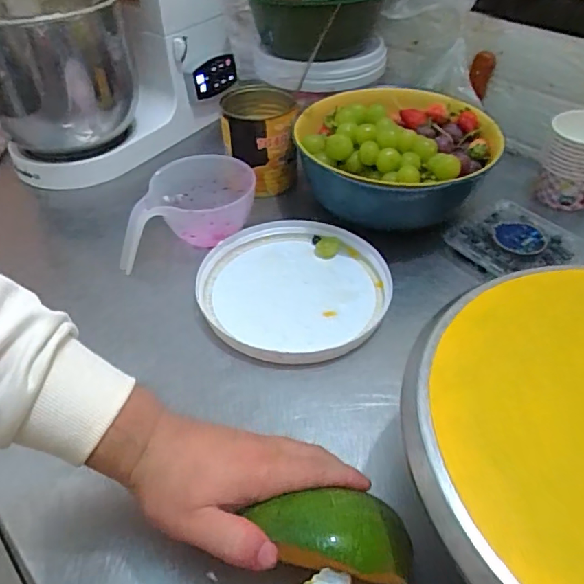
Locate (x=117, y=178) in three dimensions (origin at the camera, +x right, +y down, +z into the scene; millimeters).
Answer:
(-257, -167, 747)

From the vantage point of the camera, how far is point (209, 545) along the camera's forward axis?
293mm

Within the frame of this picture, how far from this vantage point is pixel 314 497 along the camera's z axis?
1.069 ft

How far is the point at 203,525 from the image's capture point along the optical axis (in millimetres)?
298

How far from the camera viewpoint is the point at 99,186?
0.736m

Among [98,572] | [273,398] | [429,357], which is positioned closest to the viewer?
[429,357]

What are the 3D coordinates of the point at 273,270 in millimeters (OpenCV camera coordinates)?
(-21, -25, 591)

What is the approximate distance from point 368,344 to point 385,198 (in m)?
0.166

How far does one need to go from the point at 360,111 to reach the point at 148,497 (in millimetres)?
501

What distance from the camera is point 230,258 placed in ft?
1.974

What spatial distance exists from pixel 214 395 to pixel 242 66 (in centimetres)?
71.1

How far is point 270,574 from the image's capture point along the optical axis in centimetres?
35.4

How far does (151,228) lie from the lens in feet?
2.144

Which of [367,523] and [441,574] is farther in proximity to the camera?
[441,574]

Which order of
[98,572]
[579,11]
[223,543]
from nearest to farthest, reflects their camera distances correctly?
[223,543], [98,572], [579,11]

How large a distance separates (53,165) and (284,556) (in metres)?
0.607

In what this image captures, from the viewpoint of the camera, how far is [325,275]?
577 millimetres

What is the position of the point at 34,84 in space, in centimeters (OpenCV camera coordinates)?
(-31.9, -25.7, 62.7)

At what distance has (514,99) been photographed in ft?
2.332

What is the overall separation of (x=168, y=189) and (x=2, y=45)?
0.783 feet

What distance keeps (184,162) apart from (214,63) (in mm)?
268

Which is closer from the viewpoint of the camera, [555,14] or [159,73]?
[555,14]
